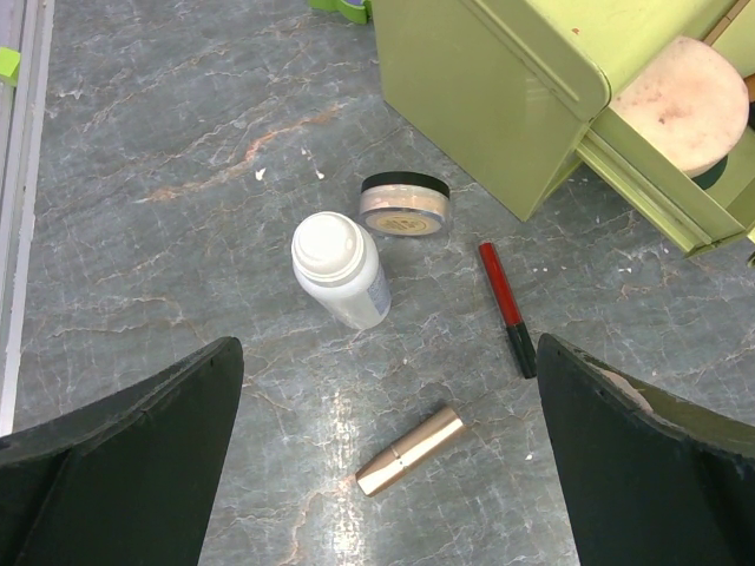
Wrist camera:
If a background remover erased everything farther away than the nearer of the white bottle at column 335, row 254 and the rose-gold tube, would the white bottle at column 335, row 254 be erased? Answer: no
Suppose a cable pulls the white bottle at column 335, row 254 and the rose-gold tube toward the lens at the same speed. Does the white bottle at column 335, row 254 arrive first? Answer: yes
